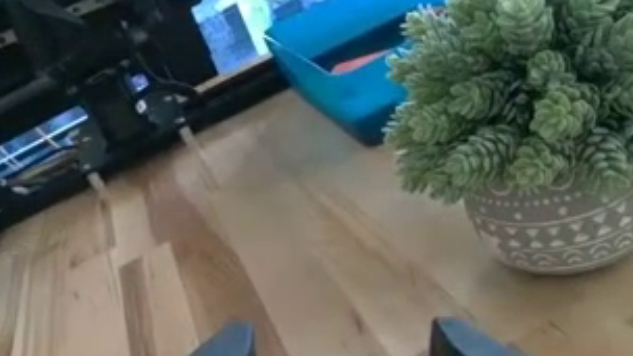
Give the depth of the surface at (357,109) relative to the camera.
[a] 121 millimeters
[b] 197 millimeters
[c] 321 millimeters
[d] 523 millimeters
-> d
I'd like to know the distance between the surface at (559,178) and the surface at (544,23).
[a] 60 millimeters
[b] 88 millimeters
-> a
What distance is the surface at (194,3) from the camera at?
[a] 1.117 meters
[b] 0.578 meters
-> b
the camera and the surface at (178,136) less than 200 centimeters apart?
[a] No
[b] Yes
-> b
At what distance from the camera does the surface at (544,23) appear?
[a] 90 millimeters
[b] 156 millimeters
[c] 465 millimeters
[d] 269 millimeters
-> d
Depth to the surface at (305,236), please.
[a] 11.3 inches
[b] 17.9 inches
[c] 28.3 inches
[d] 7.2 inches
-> b
